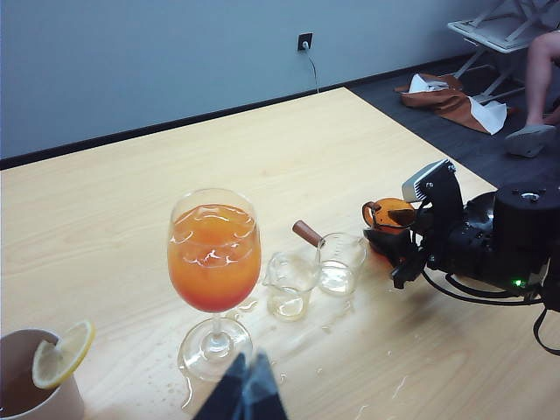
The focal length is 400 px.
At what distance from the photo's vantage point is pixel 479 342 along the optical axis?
47.5 centimetres

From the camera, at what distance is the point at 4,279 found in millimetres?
475

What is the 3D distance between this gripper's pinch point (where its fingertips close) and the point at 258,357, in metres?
0.361

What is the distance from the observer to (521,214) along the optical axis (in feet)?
1.186

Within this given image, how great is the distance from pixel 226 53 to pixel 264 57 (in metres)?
0.249

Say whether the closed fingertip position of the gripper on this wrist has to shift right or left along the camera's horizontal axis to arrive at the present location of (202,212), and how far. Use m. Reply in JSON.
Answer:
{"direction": "left", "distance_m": 0.060}

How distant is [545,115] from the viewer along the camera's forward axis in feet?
8.647

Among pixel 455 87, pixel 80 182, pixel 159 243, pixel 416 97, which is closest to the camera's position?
pixel 159 243

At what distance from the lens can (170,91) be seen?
78.56 inches

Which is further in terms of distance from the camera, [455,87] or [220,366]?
[455,87]

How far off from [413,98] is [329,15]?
0.762 meters

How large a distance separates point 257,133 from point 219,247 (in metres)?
0.498

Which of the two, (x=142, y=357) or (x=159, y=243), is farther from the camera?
(x=159, y=243)

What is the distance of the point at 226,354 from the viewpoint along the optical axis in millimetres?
429

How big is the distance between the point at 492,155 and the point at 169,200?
87.82 inches

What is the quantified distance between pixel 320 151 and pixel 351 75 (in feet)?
7.148

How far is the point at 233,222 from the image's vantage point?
32.3 centimetres

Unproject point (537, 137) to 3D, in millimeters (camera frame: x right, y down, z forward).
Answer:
(1526, -448, 2435)

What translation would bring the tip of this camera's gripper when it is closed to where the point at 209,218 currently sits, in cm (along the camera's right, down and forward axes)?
(-5.4, -3.2, 22.5)

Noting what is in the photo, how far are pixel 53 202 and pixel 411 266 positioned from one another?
50.0 cm

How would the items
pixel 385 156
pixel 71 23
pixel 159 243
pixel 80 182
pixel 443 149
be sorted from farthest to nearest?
1. pixel 443 149
2. pixel 71 23
3. pixel 385 156
4. pixel 80 182
5. pixel 159 243

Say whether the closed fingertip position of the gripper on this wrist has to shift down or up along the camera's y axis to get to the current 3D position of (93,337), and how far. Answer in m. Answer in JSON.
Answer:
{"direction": "down", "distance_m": 0.065}

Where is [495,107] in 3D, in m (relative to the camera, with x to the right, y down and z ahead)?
(1.382, -0.691, 2.653)

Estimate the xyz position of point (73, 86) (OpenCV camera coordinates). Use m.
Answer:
(-0.915, -0.536, 1.711)

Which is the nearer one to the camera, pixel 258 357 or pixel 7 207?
pixel 258 357

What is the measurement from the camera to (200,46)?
1.940 meters

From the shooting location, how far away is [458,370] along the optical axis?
44.5cm
